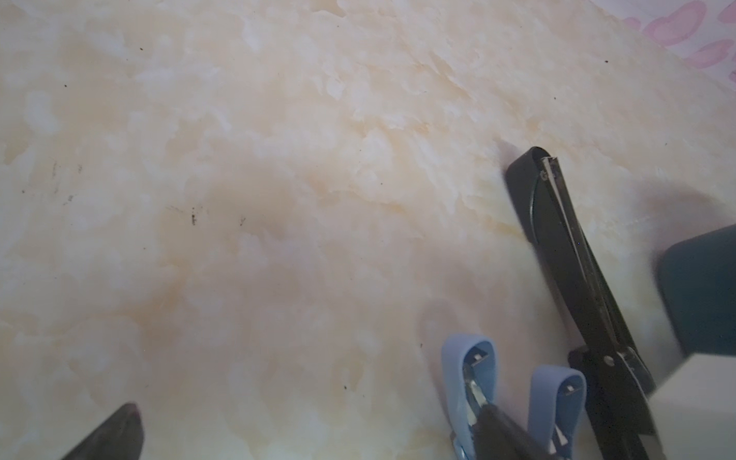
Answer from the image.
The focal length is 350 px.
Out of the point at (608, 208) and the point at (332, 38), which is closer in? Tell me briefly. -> Closer: the point at (332, 38)
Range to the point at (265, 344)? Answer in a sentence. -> It's about 6.9 in away.
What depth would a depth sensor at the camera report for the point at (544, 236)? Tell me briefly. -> Approximately 11.2 in.
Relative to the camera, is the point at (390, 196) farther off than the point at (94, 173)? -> Yes.
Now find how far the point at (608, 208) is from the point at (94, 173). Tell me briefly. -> Around 15.8 in, point to point.
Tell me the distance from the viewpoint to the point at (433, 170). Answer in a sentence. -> I'd estimate 10.7 in.
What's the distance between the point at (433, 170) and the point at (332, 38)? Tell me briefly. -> Close to 4.8 in.
